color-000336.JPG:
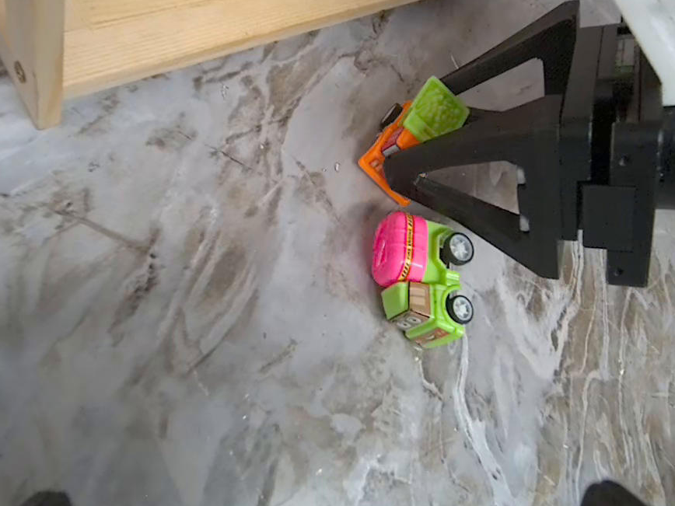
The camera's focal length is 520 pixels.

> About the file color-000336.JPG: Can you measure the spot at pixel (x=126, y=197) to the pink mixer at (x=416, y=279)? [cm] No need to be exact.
12 cm
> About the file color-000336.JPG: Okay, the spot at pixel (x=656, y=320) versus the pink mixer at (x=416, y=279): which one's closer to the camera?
The pink mixer at (x=416, y=279)
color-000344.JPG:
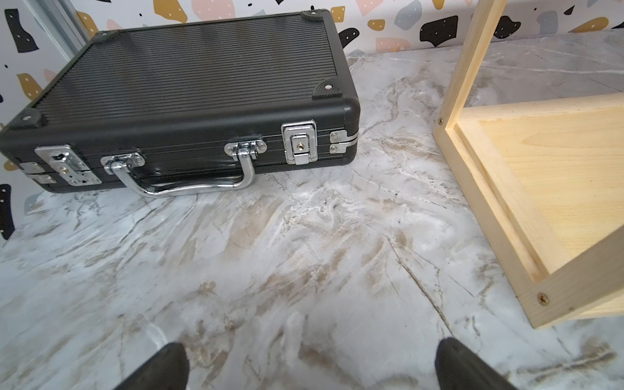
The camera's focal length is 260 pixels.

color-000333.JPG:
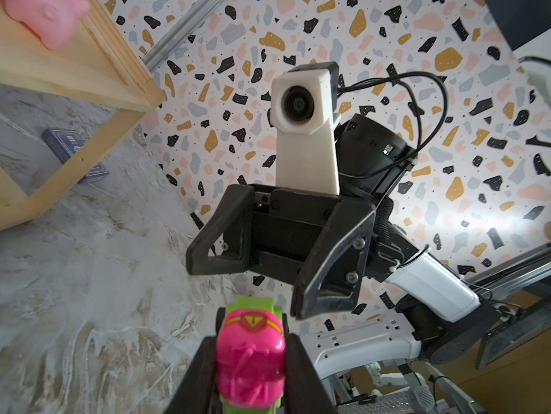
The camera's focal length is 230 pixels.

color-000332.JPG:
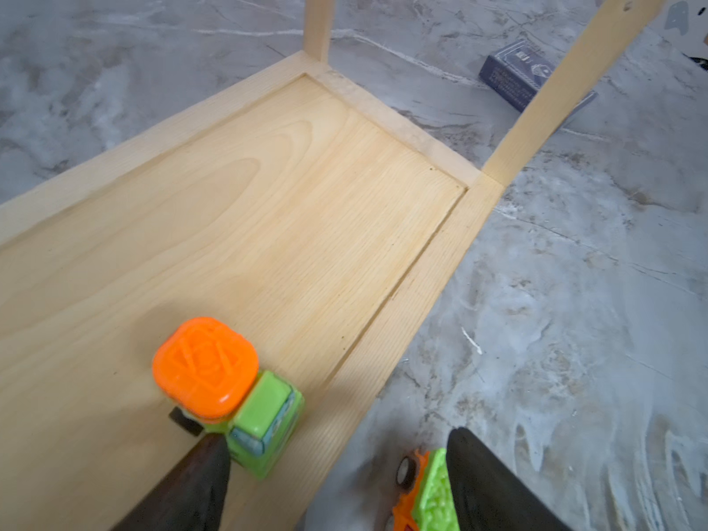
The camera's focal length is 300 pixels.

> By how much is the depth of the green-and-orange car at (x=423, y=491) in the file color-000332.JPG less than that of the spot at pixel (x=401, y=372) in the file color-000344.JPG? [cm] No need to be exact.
3 cm
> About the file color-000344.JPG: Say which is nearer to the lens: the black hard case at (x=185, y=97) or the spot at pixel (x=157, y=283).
The spot at pixel (x=157, y=283)
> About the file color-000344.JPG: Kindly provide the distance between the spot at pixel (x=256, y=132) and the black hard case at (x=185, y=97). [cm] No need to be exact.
7 cm
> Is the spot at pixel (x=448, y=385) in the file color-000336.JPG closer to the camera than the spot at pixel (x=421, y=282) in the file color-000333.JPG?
Yes
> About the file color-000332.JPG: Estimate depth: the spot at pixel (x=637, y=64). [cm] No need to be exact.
37 cm
